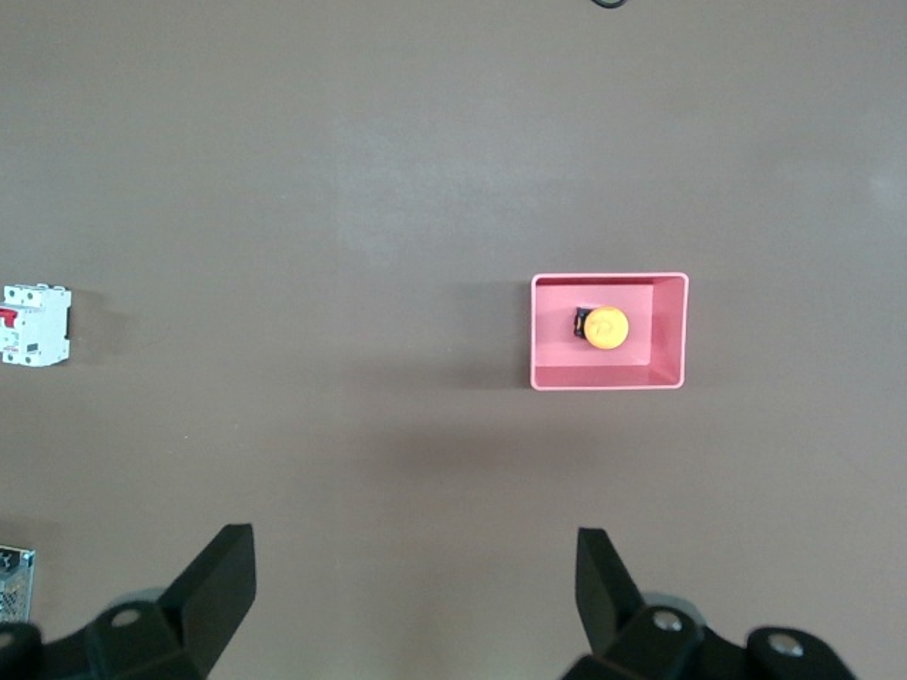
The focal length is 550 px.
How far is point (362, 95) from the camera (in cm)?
54.7
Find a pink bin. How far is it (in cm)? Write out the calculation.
Position in the image: (646, 361)
Edges: (531, 332), (684, 330)
Apparent size = √((684 − 531)² + (332 − 330)²) = 153 px
Actual size ≈ 15.0 cm
Distance = focal length × actual size / apparent size = 550 × 15.0 / 153 = 53.9 cm
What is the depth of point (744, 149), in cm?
55.2
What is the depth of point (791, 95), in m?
0.544
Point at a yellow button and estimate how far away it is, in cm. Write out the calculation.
Position in the image: (605, 326)
Edges: (584, 328), (628, 328)
Apparent size = 628 − 584 = 44 px
Actual size ≈ 3.9 cm
Distance = focal length × actual size / apparent size = 550 × 3.9 / 44 = 48.8 cm
